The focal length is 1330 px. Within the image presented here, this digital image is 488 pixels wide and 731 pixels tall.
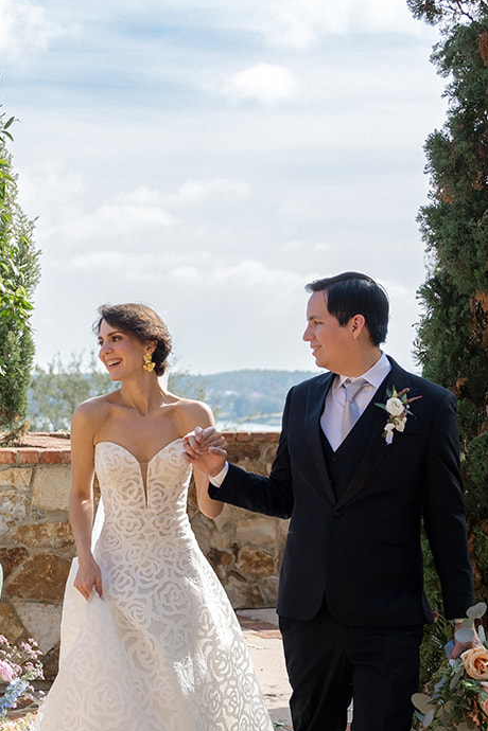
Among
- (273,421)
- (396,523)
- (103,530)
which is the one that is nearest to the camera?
(396,523)

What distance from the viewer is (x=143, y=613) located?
14.7ft

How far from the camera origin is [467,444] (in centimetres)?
508

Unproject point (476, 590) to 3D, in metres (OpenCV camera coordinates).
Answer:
(0.89, 0.87, 5.17)

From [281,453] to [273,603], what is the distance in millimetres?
5269

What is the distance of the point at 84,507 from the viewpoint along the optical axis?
474cm

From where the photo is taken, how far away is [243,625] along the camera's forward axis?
893 cm

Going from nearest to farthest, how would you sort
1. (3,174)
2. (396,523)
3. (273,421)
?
(396,523), (3,174), (273,421)

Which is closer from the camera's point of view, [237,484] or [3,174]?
[237,484]

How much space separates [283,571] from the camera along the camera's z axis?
4277 mm

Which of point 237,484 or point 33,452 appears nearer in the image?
point 237,484

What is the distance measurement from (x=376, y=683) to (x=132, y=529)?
1098 millimetres

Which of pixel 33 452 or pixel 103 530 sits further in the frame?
pixel 33 452

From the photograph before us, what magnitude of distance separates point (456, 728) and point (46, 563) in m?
3.84

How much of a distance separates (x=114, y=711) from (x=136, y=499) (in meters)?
0.76

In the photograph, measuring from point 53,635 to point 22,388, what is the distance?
1867mm

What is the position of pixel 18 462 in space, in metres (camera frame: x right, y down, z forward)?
(-1.27, 0.55, 7.40)

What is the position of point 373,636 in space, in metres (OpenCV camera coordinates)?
(0.39, 0.82, 4.01)

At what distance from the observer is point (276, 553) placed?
9.31 m

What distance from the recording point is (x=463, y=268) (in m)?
5.13

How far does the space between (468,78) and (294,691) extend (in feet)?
8.03

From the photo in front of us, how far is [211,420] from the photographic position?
15.9ft

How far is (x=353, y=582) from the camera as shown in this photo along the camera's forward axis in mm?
3992
